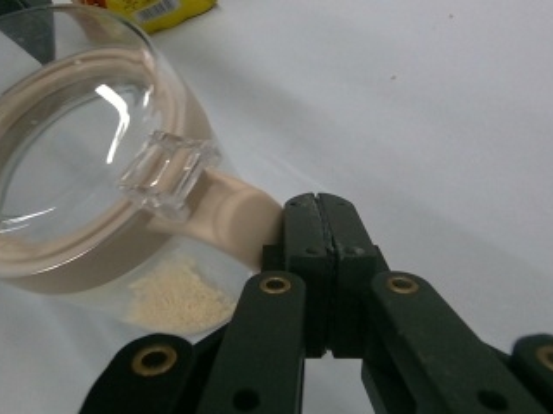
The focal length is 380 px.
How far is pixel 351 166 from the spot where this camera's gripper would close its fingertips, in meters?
0.086

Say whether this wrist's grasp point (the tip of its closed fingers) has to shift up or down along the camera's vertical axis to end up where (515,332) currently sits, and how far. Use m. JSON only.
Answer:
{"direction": "down", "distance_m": 0.038}

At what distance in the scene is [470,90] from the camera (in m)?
0.192

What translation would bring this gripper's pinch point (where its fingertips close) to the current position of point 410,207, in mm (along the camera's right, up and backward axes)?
(50, 8, -58)

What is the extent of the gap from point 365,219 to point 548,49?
0.137 m

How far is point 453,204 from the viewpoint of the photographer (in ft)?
0.543

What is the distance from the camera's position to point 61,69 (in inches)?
4.97

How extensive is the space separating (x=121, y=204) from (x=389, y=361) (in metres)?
0.069

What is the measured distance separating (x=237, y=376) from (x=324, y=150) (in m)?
0.158

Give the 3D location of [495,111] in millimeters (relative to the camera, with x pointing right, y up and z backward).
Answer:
(109, 48, -183)

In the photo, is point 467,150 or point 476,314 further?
point 467,150

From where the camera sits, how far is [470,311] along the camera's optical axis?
143mm

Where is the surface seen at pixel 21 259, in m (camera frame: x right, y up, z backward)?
(-0.064, -0.013, -0.094)

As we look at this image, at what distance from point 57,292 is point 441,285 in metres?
0.136

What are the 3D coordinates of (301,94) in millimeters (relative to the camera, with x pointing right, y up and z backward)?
(15, 67, -220)

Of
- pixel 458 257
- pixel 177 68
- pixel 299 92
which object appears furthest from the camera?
pixel 177 68

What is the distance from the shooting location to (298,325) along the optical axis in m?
0.061

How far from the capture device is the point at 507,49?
7.84 inches

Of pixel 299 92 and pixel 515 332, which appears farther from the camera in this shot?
pixel 299 92

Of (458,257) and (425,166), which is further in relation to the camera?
(425,166)

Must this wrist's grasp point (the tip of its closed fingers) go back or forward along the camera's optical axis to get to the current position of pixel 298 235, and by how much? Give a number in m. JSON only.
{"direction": "back", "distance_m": 0.027}

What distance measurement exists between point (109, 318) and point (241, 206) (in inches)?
5.00

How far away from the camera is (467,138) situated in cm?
18.0

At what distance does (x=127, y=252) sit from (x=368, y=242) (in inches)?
2.32

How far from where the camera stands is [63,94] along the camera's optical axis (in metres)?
0.127

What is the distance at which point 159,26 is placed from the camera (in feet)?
0.924

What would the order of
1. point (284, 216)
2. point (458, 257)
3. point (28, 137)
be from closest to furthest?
point (284, 216), point (28, 137), point (458, 257)
